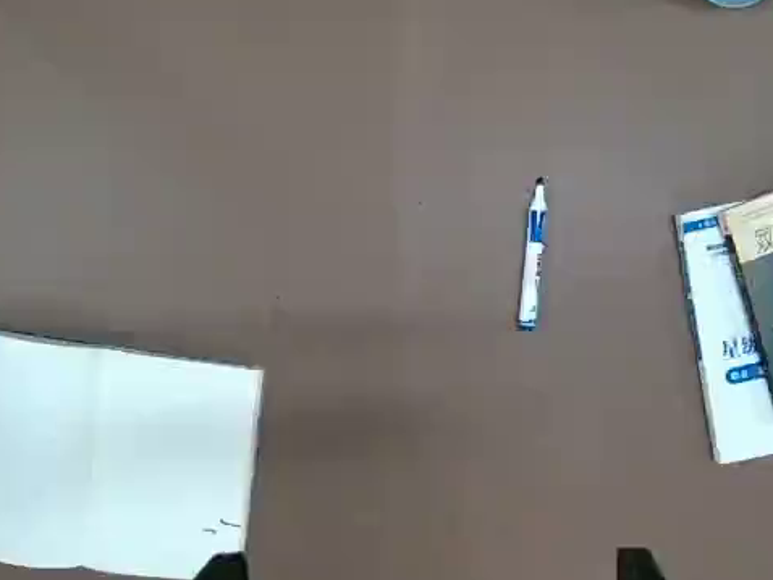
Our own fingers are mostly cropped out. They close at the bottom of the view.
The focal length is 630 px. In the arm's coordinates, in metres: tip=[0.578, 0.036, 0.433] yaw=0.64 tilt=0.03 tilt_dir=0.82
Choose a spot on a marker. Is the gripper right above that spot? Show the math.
Marker: at (537, 210)
Spot straight below the gripper: (452, 342)
Offset right in the image: about 0.078 m
Offset up in the image: about 0.119 m
Image right, in the arm's axes = (cos(yaw), sin(yaw)) = (cos(0.64), sin(0.64)) = (0.802, 0.597)
Image up, in the arm's axes = (-sin(yaw), cos(yaw)) = (-0.597, 0.802)
Move = offset right * image right + offset up * image up = 0.078 * (0.802, 0.597) + 0.119 * (-0.597, 0.802) = (-0.008, 0.142) m
New position = tip + move = (0.578, 0.036) + (-0.008, 0.142) = (0.570, 0.178) m
Distance to move = sqrt((-0.008)^2 + 0.142^2) = 0.142 m
Lined up (within 0.02 m)? 0.142 >= 0.02, so no
